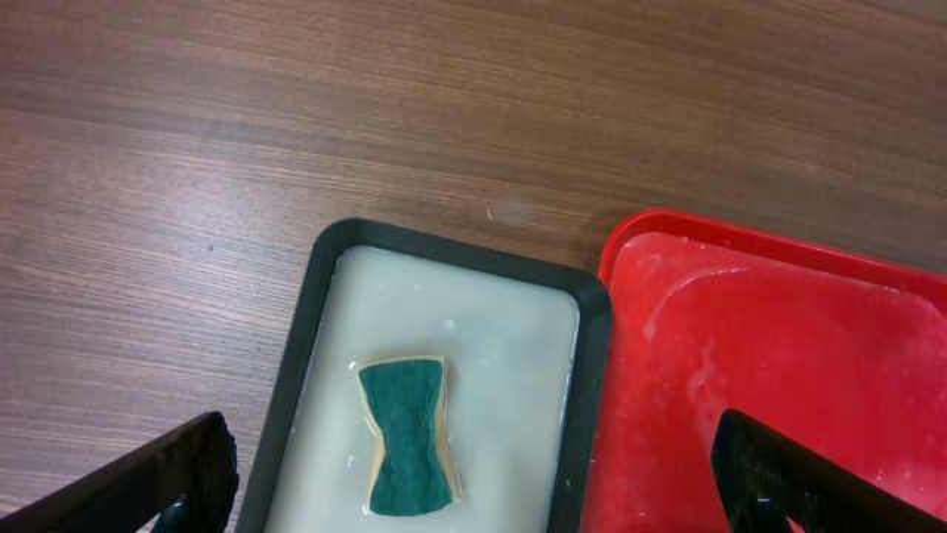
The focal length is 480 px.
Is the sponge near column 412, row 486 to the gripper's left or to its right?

Pretty sure it's left.

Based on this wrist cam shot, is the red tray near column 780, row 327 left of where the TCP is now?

no

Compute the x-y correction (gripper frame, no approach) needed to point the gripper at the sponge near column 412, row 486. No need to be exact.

Move 4 cm left and 16 cm down.

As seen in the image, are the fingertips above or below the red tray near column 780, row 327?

The fingertips appear below the red tray near column 780, row 327 in the image.

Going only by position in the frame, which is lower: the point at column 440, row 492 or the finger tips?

The point at column 440, row 492 is lower in the frame.

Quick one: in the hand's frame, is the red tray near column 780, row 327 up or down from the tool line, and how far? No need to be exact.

The gripper should go 12 cm down.

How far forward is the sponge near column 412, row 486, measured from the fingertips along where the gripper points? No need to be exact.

It's 12 cm.

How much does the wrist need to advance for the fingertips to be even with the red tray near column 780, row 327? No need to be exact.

22 cm ahead.

